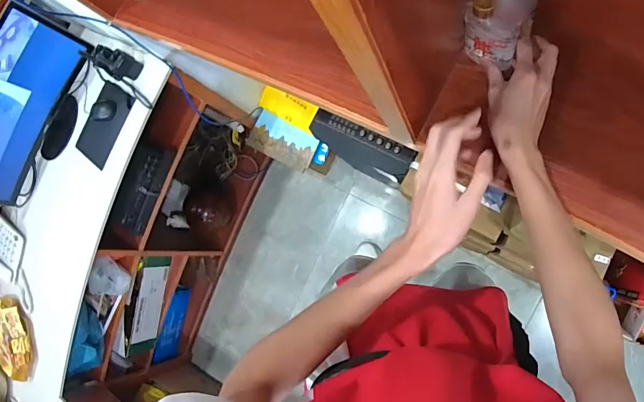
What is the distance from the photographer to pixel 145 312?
4.356 feet

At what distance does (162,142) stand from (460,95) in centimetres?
86.3

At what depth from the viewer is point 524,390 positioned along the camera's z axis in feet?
1.162

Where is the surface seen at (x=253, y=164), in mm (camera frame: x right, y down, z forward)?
(-262, -139, 1669)

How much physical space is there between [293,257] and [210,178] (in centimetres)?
44.4

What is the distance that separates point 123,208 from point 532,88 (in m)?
0.998

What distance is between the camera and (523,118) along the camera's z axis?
1.478 feet

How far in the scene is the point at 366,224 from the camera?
158.9 centimetres

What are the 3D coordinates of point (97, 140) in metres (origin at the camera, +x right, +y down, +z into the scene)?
(-0.586, -0.154, 1.024)

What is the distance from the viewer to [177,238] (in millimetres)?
1612

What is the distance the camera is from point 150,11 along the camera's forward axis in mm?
737

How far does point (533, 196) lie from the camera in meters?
0.434

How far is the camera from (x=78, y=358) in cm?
106.9

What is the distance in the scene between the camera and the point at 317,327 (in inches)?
17.91

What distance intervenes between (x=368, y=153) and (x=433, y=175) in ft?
2.348

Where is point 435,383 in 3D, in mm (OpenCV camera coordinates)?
(96, 162, 357)
